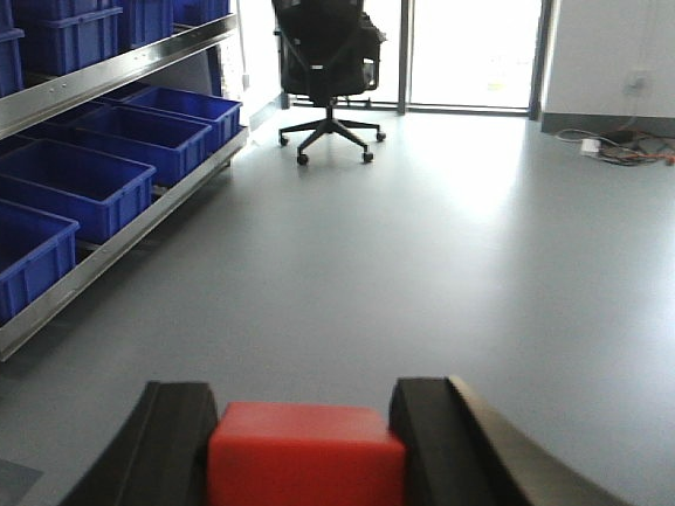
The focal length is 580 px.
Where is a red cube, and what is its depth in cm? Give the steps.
Location: (307, 482)
Opposite edges: (206, 481), (403, 481)
Size in pixels = 403 - 206 = 197 px
True size ≈ 3.2 cm
Depth = focal length × true size / size in pixels = 580 × 3.2 / 197 = 9.4 cm
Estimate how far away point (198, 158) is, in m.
2.478
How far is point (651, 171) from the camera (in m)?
2.858
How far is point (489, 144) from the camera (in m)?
3.327
